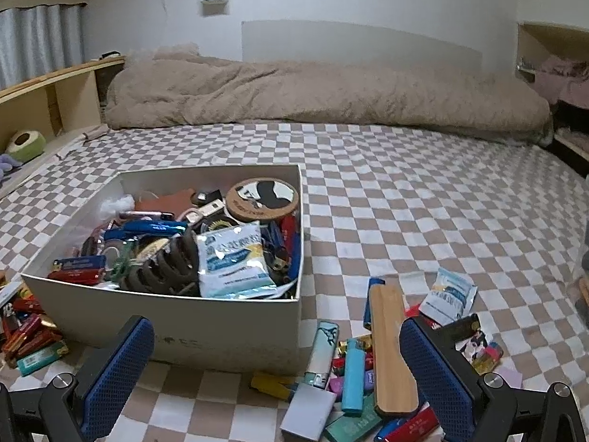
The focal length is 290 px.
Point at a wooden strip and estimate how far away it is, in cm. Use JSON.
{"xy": [394, 381], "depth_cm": 22.9}
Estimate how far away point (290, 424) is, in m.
0.202
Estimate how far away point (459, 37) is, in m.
0.932
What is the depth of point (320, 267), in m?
0.394
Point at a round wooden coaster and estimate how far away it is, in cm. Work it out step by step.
Position in the image: (256, 198)
Edges: (225, 200), (298, 198)
Apparent size = √((298 - 225)² + (200 - 198)²) = 73 px
Actual size ≈ 9.4 cm
Depth = focal length × actual size / apparent size = 290 × 9.4 / 73 = 37.3 cm
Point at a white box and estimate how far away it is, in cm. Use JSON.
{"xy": [211, 334], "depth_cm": 23.2}
